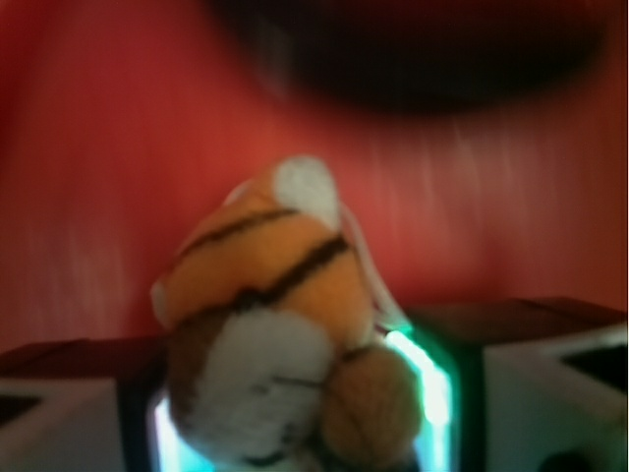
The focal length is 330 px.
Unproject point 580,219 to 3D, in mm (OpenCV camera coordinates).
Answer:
(76, -6, 81)

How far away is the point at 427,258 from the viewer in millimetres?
82

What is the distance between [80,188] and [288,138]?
0.06m

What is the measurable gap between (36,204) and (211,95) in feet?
0.18

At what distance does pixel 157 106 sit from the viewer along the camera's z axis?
0.08 meters

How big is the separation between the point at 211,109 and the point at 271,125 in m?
0.01

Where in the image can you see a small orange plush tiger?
(265, 294)

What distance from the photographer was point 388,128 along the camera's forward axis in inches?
3.12

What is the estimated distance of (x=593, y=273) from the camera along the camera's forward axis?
82mm

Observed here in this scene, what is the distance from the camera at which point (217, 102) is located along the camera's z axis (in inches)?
3.09

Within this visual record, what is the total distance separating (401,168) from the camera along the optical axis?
80 millimetres

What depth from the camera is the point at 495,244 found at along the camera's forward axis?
0.269 ft

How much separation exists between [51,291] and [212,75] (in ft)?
0.23

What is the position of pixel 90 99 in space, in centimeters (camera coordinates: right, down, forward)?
(-5.3, -3.6, 7.8)

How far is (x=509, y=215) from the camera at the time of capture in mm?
81
